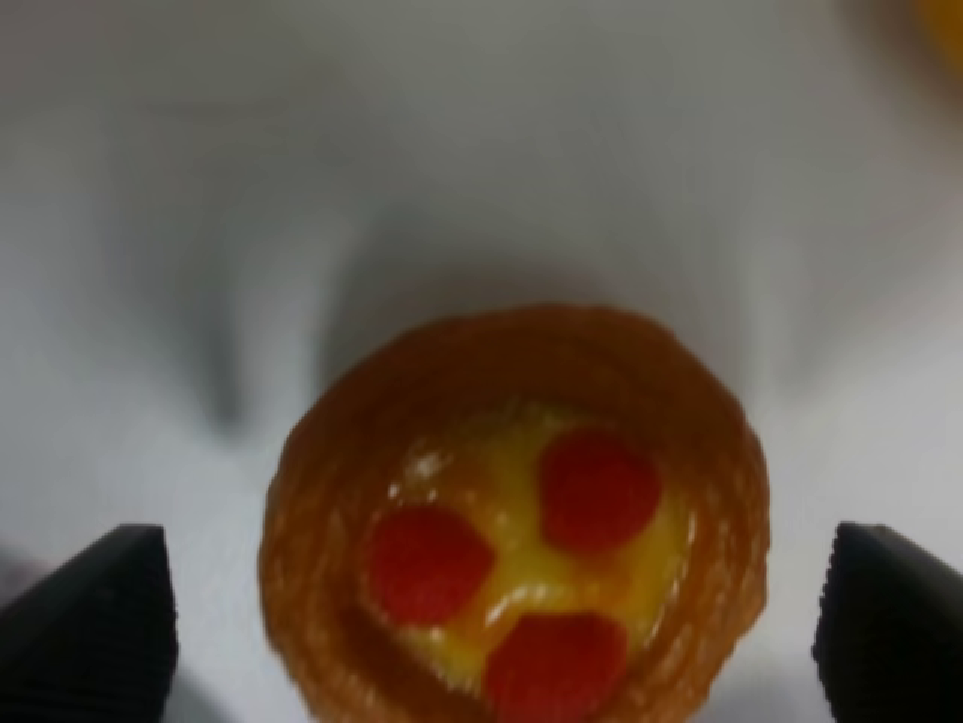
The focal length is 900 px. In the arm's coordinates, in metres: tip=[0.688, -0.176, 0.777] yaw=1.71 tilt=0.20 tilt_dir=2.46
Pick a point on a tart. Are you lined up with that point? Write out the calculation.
Tart: pixel (515, 520)
Going straight down, the gripper lands at: (513, 600)
Error right in the image ~ 0.001 m
Error up in the image ~ 0.012 m
Image right, in the arm's axes = (cos(yaw), sin(yaw)) = (cos(1.71), sin(1.71)) = (-0.139, 0.990)
Image up, in the arm's axes = (-sin(yaw), cos(yaw)) = (-0.990, -0.139)
Move = error right * image right + error up * image up = 0.001 * (-0.139, 0.990) + 0.012 * (-0.990, -0.139) = (-0.012, -0.001) m
Goal = tip + move = (0.688, -0.176) + (-0.012, -0.001) = (0.676, -0.177) m
Length of the move = sqrt((-0.012)**2 + (-0.001)**2) = 0.012 m
Lined up (within 0.02 m)? 0.012 < 0.02, so yes
